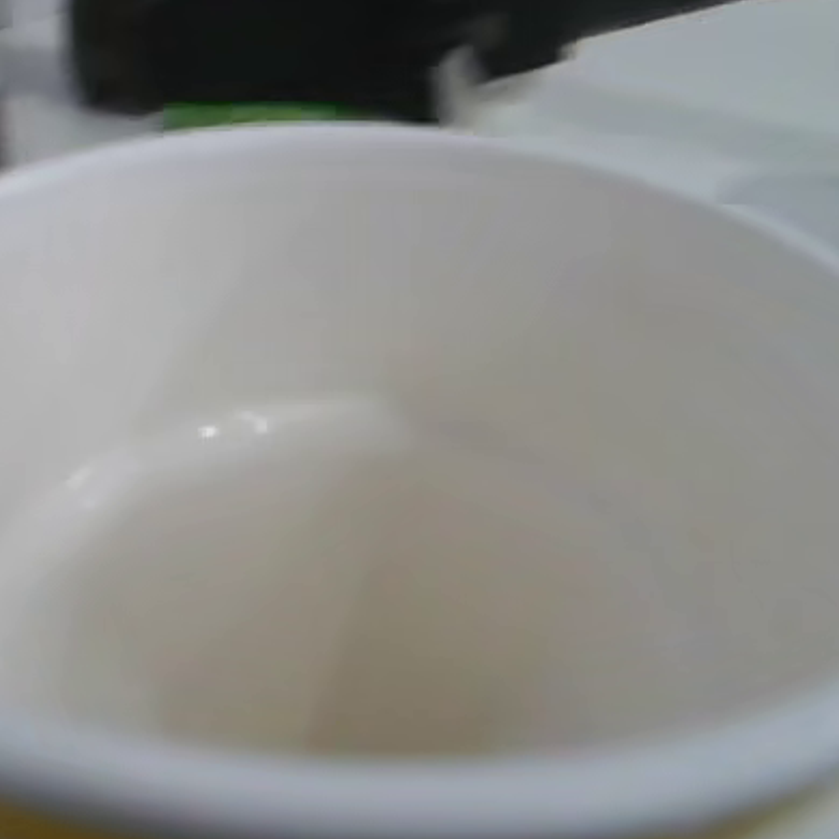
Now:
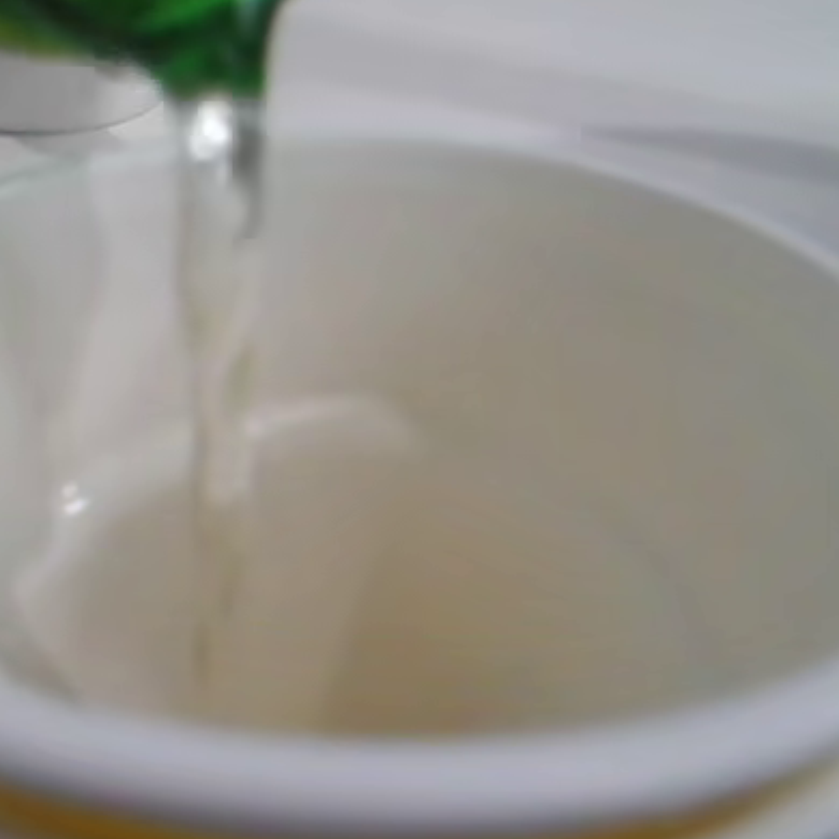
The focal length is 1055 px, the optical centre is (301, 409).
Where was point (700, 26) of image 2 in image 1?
out of view
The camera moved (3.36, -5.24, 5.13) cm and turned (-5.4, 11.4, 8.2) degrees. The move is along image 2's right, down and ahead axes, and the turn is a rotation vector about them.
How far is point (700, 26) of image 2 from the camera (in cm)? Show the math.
In image 1: out of view, so can't triangulate
Depth: about 43.4 cm
